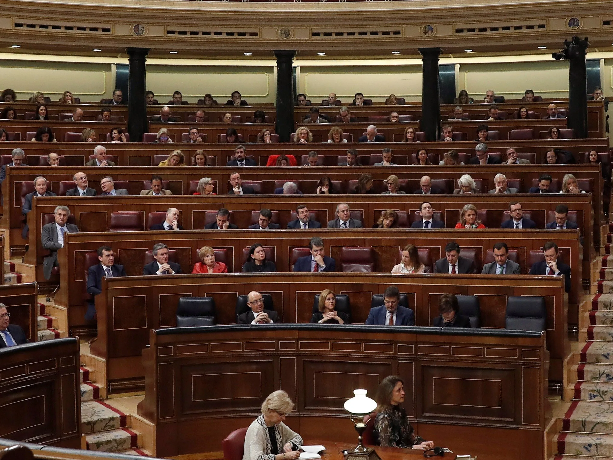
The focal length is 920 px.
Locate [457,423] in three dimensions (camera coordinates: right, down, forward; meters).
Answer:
(1.09, 1.38, 6.60)

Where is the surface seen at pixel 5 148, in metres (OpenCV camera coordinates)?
(-3.56, -0.97, 11.22)

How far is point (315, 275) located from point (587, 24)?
278 inches

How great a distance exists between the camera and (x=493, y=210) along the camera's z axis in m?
8.94

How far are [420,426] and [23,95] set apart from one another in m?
11.4

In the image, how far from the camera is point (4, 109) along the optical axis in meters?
13.4

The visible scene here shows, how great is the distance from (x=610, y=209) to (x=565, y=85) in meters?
5.62

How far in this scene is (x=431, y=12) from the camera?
13171mm

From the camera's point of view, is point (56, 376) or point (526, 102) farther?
point (526, 102)

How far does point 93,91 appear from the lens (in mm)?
16235

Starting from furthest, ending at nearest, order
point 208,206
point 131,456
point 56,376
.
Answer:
point 208,206 > point 56,376 > point 131,456

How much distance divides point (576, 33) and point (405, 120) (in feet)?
9.35

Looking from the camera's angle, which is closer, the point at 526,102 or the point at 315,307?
the point at 315,307

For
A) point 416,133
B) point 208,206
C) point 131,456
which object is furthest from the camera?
point 416,133

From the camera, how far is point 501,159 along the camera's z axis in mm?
11196

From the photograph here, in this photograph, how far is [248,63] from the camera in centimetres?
1642

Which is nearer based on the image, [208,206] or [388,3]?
[208,206]

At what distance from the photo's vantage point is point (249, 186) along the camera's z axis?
33.3 ft

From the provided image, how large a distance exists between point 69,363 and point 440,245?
3.44 m

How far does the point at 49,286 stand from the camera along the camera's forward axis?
8971mm

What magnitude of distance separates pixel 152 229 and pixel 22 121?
5.20 meters

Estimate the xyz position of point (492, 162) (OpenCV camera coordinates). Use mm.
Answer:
(2270, -822, 11053)

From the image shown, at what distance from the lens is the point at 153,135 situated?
1308 centimetres
